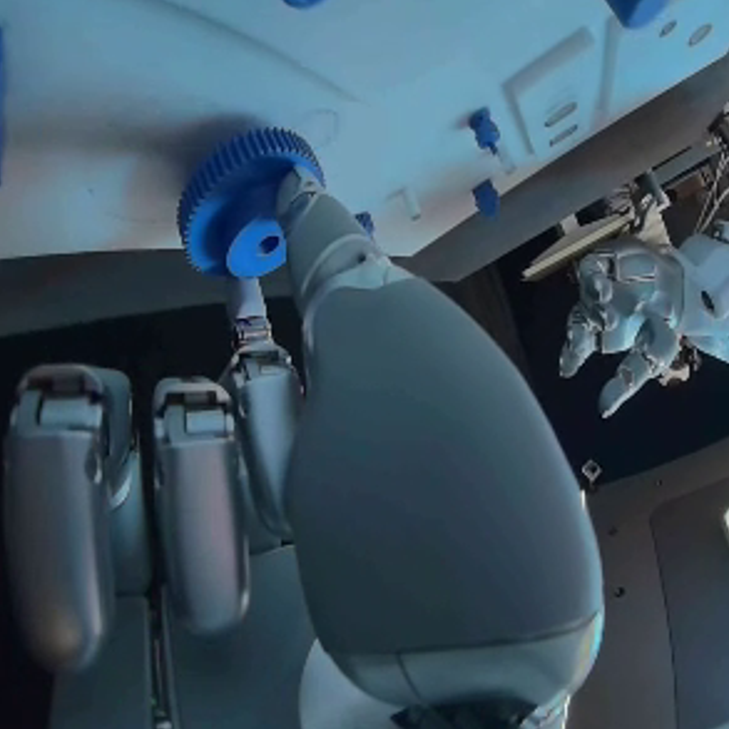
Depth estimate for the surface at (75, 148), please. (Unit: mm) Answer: 74 millimeters
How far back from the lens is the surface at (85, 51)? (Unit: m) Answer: 0.051 meters
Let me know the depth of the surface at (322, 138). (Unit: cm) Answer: 13.7 centimeters
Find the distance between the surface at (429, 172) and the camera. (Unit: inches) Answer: 8.4 inches
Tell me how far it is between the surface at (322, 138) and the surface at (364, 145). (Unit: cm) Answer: 2.8 centimeters
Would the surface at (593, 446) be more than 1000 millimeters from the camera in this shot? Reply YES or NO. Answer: YES
